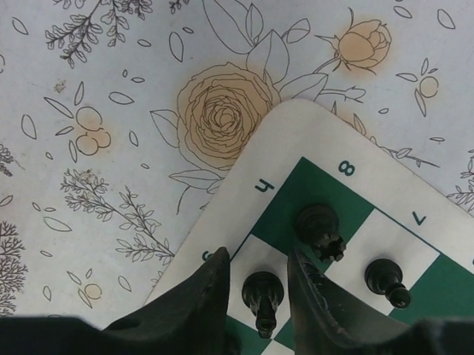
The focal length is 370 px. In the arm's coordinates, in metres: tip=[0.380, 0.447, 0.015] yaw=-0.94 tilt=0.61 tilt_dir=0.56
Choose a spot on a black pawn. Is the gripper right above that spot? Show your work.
Black pawn: at (263, 297)
Spot straight below the gripper: (259, 250)
Gap right in the picture ≈ 0.002 m
Gap up in the picture ≈ -0.018 m
Picture right, in the arm's axes = (cos(yaw), sin(yaw)) = (cos(-0.94), sin(-0.94)) = (0.590, -0.808)
Picture up, in the arm's axes = (-sin(yaw), cos(yaw)) = (0.808, 0.590)
Move = gap right × picture right + gap up × picture up = 0.002 × (0.590, -0.808) + (-0.018) × (0.808, 0.590) = (-0.013, -0.012) m
Target = tip + move = (0.380, 0.447) + (-0.013, -0.012) = (0.367, 0.435) m
Distance to move = √((-0.013)² + (-0.012)²) = 0.018 m
Lined up (within 0.02 m)? 0.018 < 0.02, so yes
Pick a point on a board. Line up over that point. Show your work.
Board: at (291, 128)
Spot straight below the gripper: (259, 250)
Gap right in the picture ≈ 0.014 m
Gap up in the picture ≈ 0.049 m
Picture right, in the arm's axes = (cos(yaw), sin(yaw)) = (cos(-0.94), sin(-0.94)) = (0.590, -0.808)
Picture up, in the arm's axes = (-sin(yaw), cos(yaw)) = (0.808, 0.590)
Move = gap right × picture right + gap up × picture up = 0.014 × (0.590, -0.808) + 0.049 × (0.808, 0.590) = (0.048, 0.018) m
Target = tip + move = (0.380, 0.447) + (0.048, 0.018) = (0.428, 0.465) m
Distance to move = √(0.048² + 0.018²) = 0.051 m
Already lined up (within 0.02 m)? 0.051 ≥ 0.02, so no
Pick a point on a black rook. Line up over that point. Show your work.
Black rook: at (319, 231)
Spot straight below the gripper: (259, 250)
Gap right in the picture ≈ 0.023 m
Gap up in the picture ≈ 0.010 m
Picture right, in the arm's axes = (cos(yaw), sin(yaw)) = (cos(-0.94), sin(-0.94)) = (0.590, -0.808)
Picture up, in the arm's axes = (-sin(yaw), cos(yaw)) = (0.808, 0.590)
Move = gap right × picture right + gap up × picture up = 0.023 × (0.590, -0.808) + 0.010 × (0.808, 0.590) = (0.022, -0.013) m
Target = tip + move = (0.380, 0.447) + (0.022, -0.013) = (0.402, 0.434) m
Distance to move = √(0.022² + (-0.013)²) = 0.026 m
Already lined up (within 0.02 m)? 0.026 ≥ 0.02, so no
